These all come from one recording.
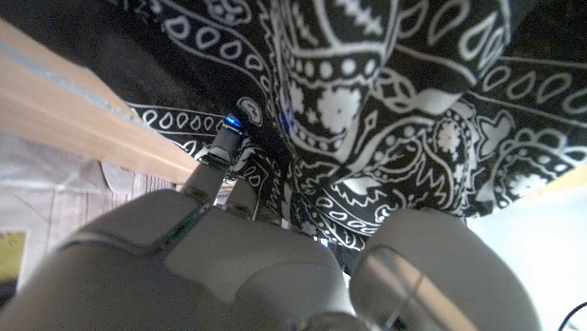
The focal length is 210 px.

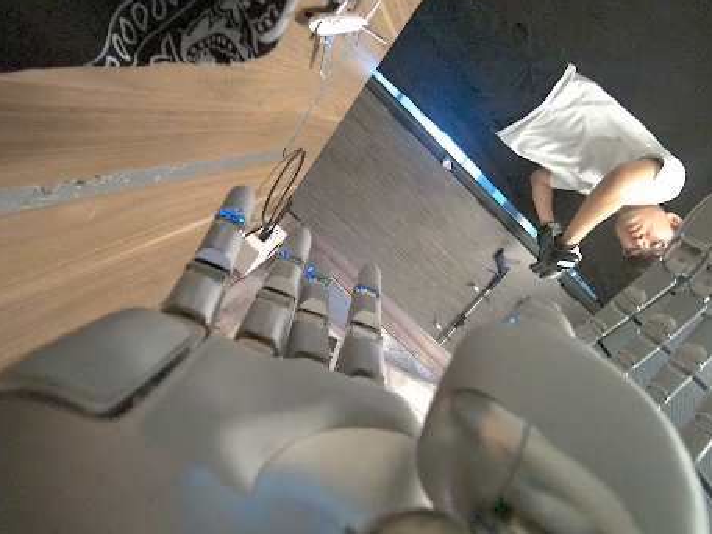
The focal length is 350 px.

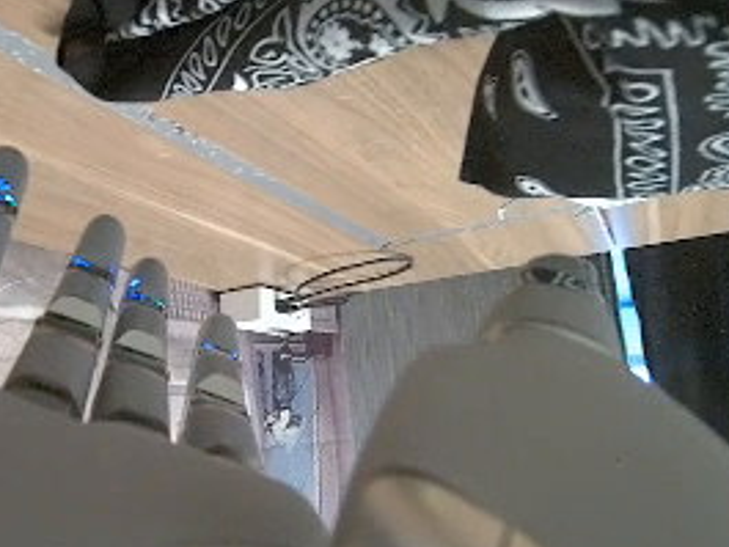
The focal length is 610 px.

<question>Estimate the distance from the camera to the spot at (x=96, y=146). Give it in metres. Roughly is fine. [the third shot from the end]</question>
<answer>0.37 metres.</answer>
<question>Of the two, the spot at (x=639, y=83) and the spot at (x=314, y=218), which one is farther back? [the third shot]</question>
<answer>The spot at (x=314, y=218).</answer>
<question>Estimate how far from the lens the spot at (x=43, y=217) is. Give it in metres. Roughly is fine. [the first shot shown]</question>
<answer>0.37 metres.</answer>
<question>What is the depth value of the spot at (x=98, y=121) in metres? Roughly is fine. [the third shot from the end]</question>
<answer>0.27 metres.</answer>
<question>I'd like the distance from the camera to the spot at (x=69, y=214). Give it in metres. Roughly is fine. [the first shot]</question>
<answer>0.40 metres.</answer>
